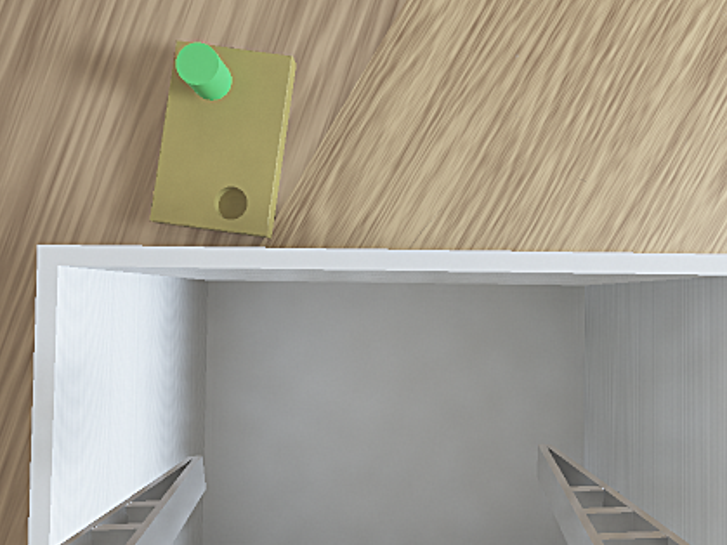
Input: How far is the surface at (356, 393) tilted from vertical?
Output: Around 90°.
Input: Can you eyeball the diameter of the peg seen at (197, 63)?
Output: Around 2.2 centimeters.
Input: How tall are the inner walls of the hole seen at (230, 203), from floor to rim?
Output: Around 0.8 centimeters.
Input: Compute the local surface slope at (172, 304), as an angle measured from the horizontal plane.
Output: Around 90°.
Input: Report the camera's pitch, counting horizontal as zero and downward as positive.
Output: Around 86°.
